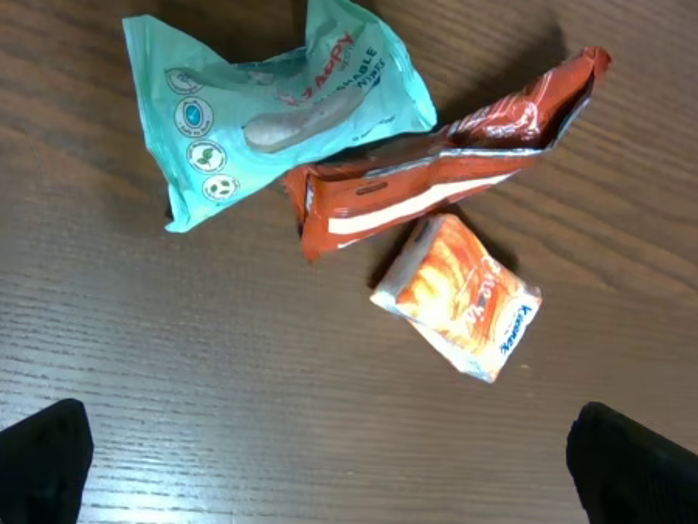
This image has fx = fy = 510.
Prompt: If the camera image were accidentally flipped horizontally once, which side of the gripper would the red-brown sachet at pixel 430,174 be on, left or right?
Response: left

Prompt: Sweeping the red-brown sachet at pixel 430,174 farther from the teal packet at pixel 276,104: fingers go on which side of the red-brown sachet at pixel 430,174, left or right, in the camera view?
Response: left

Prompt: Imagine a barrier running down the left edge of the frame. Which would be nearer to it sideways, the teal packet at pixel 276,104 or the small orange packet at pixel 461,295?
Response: the teal packet

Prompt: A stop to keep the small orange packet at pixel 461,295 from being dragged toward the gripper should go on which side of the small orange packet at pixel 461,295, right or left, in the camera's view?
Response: left

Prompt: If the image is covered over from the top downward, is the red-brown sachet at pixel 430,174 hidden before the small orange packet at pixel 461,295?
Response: yes

